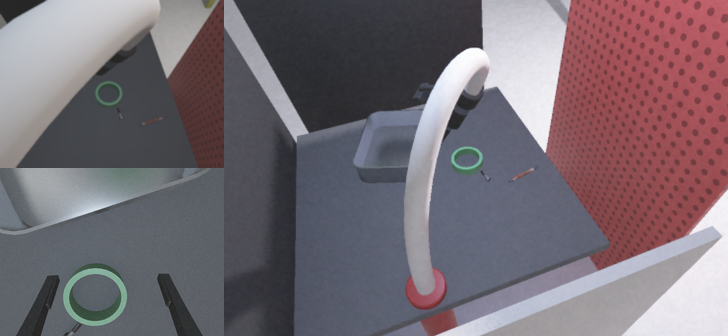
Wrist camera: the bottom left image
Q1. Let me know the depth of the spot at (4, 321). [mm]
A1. 227 mm

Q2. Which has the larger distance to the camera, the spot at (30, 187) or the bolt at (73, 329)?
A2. the bolt at (73, 329)

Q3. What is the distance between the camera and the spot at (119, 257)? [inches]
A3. 8.5 in

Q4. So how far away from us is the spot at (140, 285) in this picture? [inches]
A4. 9.1 in

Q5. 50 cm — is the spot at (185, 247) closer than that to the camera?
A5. yes

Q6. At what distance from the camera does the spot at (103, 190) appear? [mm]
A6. 192 mm

